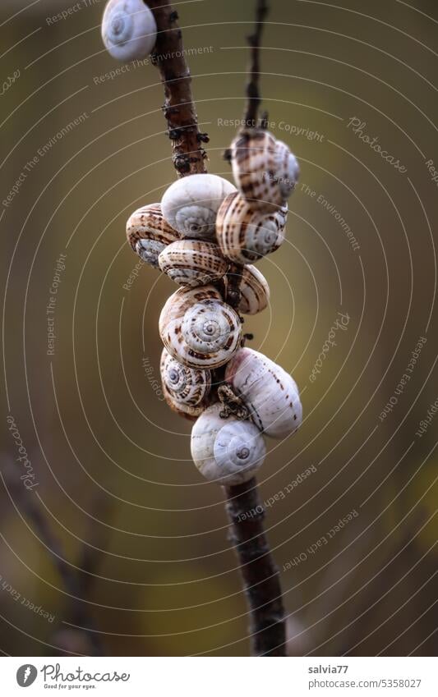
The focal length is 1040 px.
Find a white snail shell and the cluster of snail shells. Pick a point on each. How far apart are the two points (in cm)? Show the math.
White snail shell: at (265, 392), depth ~ 18.0 cm
Cluster of snail shells: at (200, 307), depth ~ 17.4 cm
Gap in the image plane ~ 1.8 cm
Depth gap = 18.0 - 17.4 = 0.6 cm
Straight-line distance = sqrt(gap in the image plane**2 + depth gap**2) = sqrt(1.8**2 + 0.6**2) = 1.9 cm
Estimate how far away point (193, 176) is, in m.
0.171
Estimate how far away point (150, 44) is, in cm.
17.4
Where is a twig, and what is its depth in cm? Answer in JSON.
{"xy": [256, 570], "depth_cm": 18.9}
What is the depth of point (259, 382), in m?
0.181
